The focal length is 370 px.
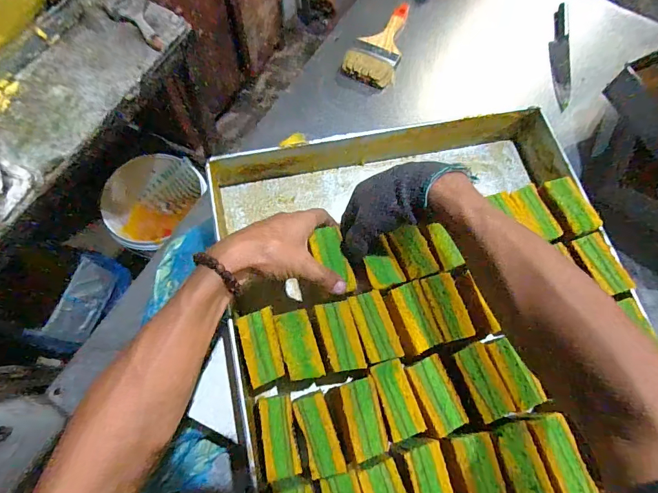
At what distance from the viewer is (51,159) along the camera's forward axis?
0.726 metres

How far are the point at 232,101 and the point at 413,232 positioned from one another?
1.256m

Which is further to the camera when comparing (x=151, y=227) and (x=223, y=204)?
(x=151, y=227)

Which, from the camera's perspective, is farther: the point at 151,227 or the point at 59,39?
the point at 151,227

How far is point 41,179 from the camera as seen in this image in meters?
0.720

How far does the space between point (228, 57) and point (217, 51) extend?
0.197 ft

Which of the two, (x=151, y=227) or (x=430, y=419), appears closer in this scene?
(x=430, y=419)

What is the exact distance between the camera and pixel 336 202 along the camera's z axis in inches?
19.55

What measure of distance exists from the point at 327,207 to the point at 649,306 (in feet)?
1.845

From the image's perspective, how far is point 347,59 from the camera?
2.294 feet

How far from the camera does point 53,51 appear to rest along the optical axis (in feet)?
2.635

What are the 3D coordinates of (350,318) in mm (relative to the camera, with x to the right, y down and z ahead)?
(23, 75, 384)

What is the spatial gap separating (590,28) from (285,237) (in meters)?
0.915

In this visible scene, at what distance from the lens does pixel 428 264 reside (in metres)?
0.409

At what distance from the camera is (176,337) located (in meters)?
0.290

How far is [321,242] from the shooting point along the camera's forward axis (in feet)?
1.328

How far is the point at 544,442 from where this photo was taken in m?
0.348

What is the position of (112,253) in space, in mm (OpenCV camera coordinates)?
(-631, 22, 1077)

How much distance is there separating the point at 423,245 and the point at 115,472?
0.341 meters

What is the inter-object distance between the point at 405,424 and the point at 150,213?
1132 mm

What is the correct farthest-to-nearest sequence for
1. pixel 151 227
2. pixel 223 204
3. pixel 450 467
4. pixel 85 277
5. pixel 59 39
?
1. pixel 151 227
2. pixel 85 277
3. pixel 59 39
4. pixel 223 204
5. pixel 450 467

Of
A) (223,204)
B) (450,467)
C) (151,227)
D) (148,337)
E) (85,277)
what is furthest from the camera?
(151,227)

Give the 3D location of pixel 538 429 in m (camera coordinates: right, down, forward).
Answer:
(0.202, 0.176, 0.352)
